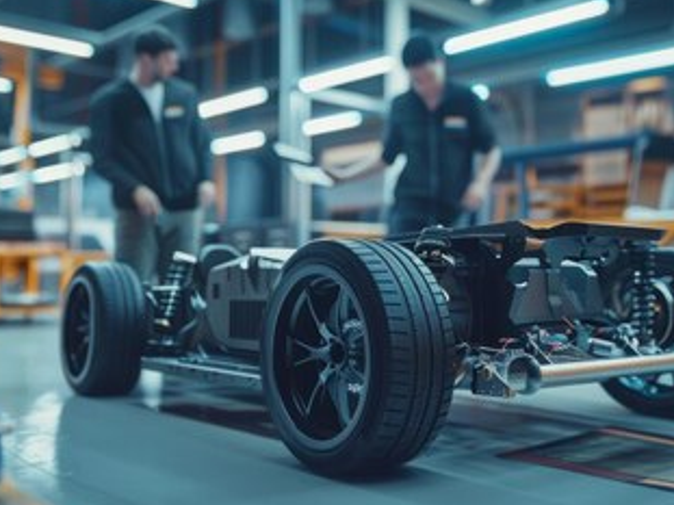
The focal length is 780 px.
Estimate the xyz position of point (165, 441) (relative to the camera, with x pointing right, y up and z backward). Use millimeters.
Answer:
(-562, -623, -2596)

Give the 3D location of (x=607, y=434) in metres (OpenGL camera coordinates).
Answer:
(0.93, -0.62, -2.59)

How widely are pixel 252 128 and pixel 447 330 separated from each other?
15393mm

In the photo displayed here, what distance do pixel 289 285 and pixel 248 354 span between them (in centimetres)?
78

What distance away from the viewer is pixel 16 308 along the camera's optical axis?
26.2 ft

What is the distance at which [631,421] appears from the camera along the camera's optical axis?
2.83 metres

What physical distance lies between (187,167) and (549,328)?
231cm

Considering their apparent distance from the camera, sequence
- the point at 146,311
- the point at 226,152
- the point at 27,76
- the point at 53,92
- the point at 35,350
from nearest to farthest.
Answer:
1. the point at 146,311
2. the point at 35,350
3. the point at 27,76
4. the point at 226,152
5. the point at 53,92

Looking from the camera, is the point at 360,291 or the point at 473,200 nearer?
the point at 360,291

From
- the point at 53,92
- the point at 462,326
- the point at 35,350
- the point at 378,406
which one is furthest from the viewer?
the point at 53,92

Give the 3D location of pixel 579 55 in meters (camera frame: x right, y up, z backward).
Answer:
(3.66, 2.97, -11.51)

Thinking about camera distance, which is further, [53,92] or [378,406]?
[53,92]

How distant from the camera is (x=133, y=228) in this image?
4009 millimetres

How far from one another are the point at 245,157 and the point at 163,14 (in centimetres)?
557

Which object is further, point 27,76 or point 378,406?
point 27,76

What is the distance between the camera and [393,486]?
2.00 metres

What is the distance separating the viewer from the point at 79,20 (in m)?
12.9

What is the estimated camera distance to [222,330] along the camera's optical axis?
3096mm

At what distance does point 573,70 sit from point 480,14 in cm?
270

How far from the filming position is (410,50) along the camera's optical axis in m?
3.67

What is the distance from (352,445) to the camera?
2003 mm

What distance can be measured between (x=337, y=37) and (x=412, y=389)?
1327 centimetres

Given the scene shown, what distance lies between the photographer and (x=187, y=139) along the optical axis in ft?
13.6
